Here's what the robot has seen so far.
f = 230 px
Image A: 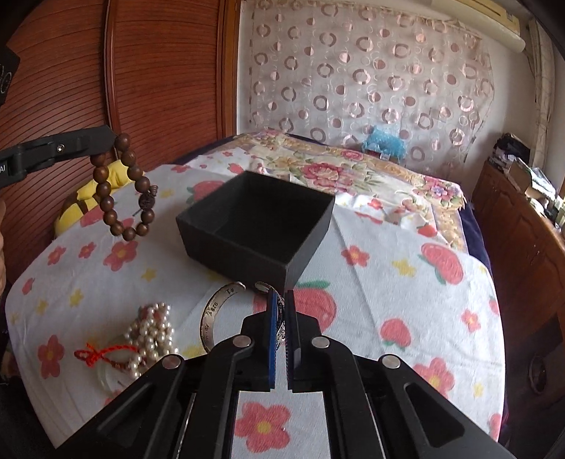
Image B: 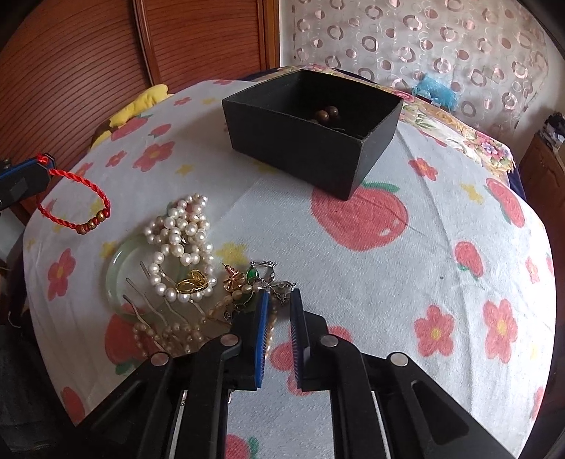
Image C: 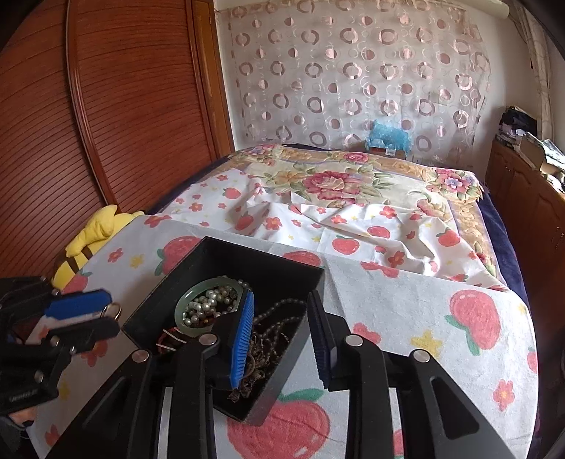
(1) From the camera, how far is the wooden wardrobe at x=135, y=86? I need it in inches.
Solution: 26.3in
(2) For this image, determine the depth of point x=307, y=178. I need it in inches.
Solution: 41.5in
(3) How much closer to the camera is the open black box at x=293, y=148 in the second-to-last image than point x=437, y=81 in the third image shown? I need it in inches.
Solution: 38.9in
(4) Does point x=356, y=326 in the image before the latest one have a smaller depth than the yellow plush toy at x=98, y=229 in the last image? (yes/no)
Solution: yes
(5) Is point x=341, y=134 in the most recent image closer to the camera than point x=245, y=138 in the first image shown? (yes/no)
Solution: no
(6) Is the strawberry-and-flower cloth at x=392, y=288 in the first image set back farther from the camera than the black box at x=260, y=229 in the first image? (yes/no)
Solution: no
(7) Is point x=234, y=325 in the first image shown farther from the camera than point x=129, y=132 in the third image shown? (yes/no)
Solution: no
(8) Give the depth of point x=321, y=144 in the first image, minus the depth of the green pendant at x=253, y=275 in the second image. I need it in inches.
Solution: 48.8in
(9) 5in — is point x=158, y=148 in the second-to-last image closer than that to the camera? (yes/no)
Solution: no
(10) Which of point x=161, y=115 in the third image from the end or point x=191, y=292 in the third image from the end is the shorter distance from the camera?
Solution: point x=191, y=292 in the third image from the end
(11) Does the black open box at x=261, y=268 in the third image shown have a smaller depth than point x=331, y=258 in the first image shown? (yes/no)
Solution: yes
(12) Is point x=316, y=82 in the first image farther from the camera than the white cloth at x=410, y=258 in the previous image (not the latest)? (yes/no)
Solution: yes
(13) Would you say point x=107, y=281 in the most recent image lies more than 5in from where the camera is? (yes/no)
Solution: yes
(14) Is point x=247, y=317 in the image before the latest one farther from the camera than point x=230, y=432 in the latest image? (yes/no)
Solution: no
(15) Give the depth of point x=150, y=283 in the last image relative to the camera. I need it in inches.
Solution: 9.9in
